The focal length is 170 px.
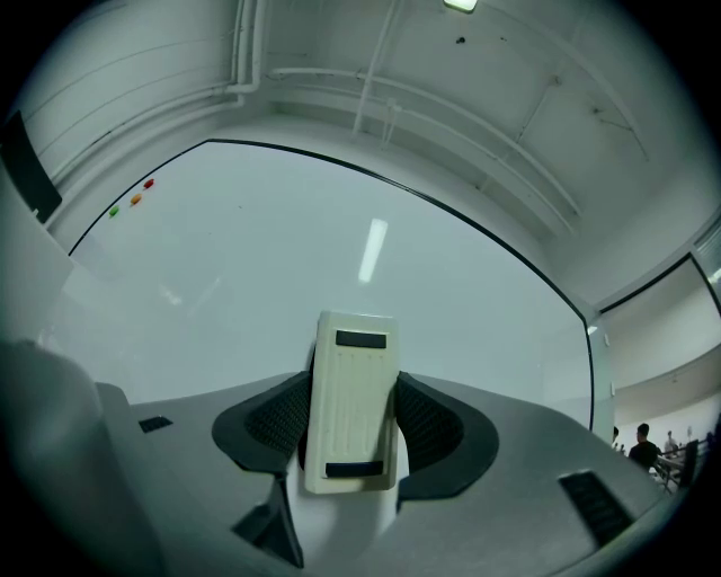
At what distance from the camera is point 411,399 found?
2.93 inches

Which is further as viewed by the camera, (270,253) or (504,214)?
(504,214)

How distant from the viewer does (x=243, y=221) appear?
0.174 m

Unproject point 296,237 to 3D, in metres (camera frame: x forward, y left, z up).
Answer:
(0.174, 0.068, 0.055)

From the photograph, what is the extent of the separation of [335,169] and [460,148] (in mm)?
1608

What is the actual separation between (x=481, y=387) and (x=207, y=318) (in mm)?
256

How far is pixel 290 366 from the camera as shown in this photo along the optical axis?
0.115 m

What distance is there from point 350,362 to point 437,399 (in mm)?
51

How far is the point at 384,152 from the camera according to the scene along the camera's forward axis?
1275 millimetres

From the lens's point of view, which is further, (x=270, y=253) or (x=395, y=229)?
(x=395, y=229)

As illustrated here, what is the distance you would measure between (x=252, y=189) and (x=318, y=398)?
275 millimetres

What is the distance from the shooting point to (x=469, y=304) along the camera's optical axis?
0.561ft

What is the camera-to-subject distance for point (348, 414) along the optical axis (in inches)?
3.17

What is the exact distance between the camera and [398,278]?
170 millimetres

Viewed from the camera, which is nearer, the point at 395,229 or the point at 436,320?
the point at 436,320

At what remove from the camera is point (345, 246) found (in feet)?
0.587

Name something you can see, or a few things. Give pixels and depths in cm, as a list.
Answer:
- cream eraser [350,401]: 8.4 cm

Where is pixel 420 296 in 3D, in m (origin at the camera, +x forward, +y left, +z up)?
(0.164, -0.061, -0.009)
